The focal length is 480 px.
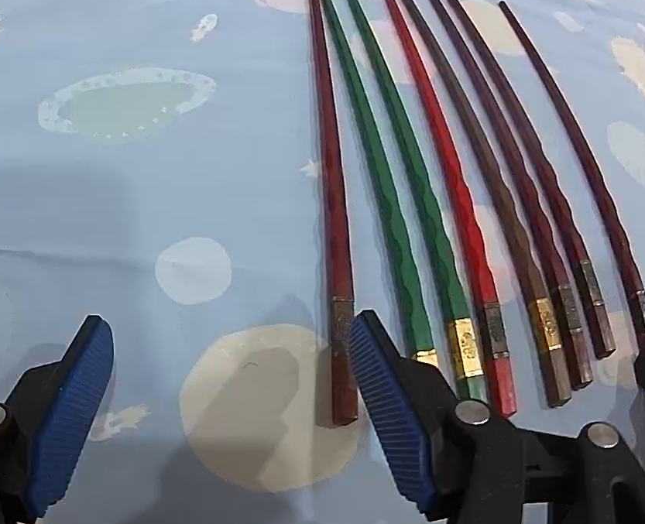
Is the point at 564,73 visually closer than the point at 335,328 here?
No

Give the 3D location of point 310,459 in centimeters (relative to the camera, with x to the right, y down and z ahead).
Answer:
(-0.1, 5.8, 13.3)

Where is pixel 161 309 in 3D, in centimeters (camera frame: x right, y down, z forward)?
(-5.0, 1.6, 14.3)

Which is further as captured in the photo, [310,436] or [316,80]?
[316,80]

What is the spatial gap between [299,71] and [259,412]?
0.473ft

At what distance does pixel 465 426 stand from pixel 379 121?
144 millimetres

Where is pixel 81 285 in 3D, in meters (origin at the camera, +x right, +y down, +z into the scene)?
(-0.077, 0.009, 0.140)

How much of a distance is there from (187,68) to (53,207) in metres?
0.086

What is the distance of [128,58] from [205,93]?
0.141 ft

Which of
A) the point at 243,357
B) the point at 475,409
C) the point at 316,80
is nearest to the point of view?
the point at 475,409

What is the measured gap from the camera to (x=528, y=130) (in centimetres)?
20.8

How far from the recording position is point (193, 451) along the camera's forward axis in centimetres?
12.7

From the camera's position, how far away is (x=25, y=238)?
14.1cm

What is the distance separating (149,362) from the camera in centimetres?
13.5

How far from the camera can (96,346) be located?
105 millimetres

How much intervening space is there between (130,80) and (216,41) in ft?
0.153

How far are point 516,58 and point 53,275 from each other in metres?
0.255

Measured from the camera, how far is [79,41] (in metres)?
0.186

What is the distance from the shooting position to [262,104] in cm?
18.7

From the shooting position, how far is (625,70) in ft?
0.874

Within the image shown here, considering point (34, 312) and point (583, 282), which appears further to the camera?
point (583, 282)

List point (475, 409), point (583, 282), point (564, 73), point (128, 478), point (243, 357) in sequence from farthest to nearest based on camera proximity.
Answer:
point (564, 73) → point (583, 282) → point (243, 357) → point (128, 478) → point (475, 409)

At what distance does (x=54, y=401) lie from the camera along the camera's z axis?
0.078 metres
